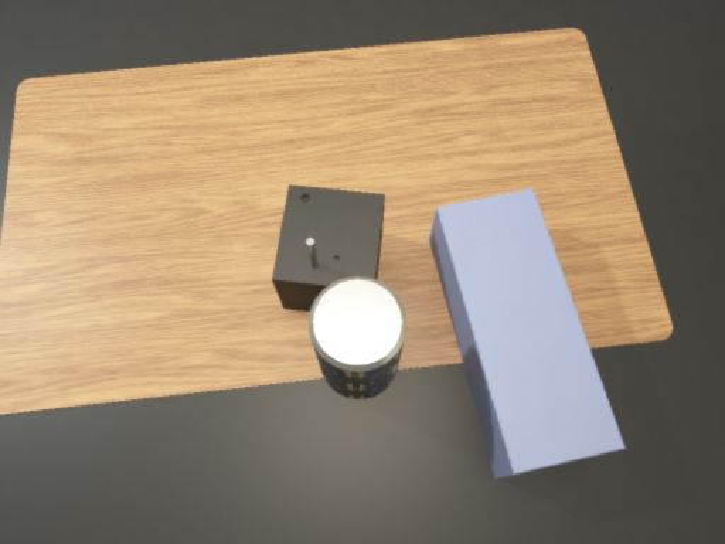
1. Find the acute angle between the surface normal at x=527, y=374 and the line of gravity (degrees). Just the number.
0
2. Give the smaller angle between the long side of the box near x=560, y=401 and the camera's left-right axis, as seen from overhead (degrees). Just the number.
78
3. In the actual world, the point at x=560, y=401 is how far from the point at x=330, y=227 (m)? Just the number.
0.215
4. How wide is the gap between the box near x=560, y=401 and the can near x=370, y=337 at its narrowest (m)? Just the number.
0.052
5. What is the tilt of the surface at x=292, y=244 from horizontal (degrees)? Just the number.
0
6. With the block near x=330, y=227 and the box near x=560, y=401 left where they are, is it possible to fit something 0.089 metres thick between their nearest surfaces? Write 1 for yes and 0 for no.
0
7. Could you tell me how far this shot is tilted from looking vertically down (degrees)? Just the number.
21
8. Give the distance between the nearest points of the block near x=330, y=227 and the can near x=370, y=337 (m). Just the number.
0.005
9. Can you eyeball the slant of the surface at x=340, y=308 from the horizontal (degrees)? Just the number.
0
